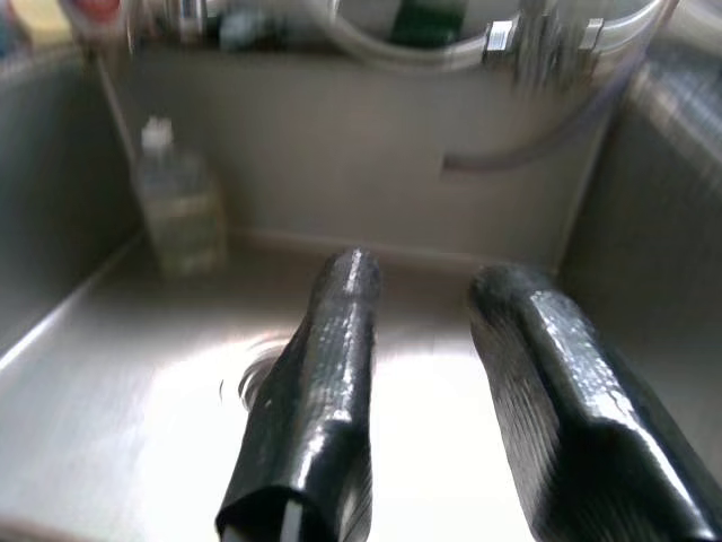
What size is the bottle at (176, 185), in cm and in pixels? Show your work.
Actual size ≈ 17.4 cm
Edge pixels: (157, 118), (201, 272)
Size in the image = √((201 − 157)² + (272 − 118)²) = 160 px
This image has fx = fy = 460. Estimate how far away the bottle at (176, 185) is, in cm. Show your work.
Depth = focal length × actual size / size in the image = 460 × 17.4 / 160 = 50.0 cm
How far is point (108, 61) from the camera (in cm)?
46.4
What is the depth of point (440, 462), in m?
0.339
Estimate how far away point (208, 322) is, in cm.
46.0
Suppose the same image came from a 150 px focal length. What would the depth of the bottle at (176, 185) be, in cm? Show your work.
Depth = focal length × actual size / size in the image = 150 × 17.4 / 160 = 16.3 cm
